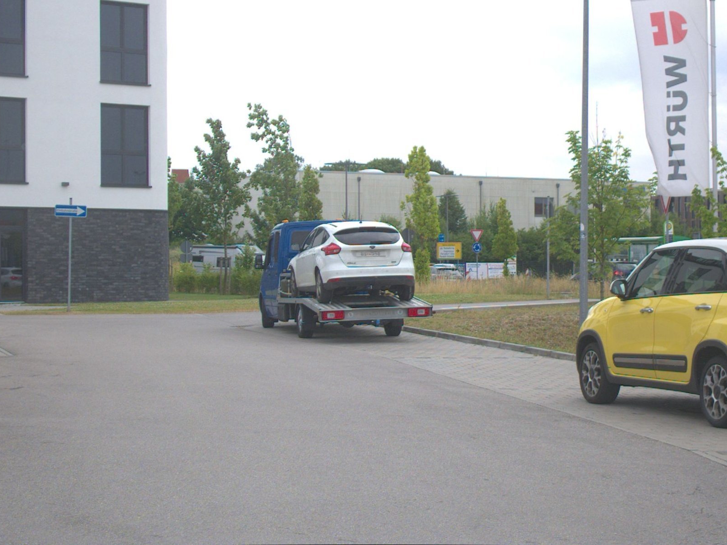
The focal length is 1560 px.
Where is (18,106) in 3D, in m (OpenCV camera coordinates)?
(-10.38, -4.97, 46.83)

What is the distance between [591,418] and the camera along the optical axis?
47.3 feet

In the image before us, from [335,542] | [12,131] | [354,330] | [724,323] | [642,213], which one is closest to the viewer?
[335,542]

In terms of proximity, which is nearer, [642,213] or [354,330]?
[354,330]

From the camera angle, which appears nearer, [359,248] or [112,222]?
[359,248]

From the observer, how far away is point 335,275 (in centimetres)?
2785

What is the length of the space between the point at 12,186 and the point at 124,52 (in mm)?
5807

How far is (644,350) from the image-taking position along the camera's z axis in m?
15.0

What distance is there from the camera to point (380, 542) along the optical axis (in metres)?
7.96

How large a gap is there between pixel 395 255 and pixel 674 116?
22.1ft

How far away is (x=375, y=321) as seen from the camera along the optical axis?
27.6 m

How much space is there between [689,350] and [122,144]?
36.6 metres

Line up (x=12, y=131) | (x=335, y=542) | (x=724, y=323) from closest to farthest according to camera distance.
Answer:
(x=335, y=542)
(x=724, y=323)
(x=12, y=131)

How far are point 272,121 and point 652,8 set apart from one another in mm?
24481

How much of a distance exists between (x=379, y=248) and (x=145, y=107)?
75.5 feet

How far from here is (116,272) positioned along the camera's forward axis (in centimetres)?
4810

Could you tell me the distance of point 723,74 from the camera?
97.6ft

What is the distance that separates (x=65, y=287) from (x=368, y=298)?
20.6m

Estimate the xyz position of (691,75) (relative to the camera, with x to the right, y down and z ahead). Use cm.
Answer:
(636, -380, 3021)

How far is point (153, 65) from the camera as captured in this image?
49.1 meters

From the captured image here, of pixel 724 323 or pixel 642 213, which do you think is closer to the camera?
pixel 724 323

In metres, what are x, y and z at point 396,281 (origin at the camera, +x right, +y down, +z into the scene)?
(0.59, 0.15, 27.77)

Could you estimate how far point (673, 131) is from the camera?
30524 millimetres
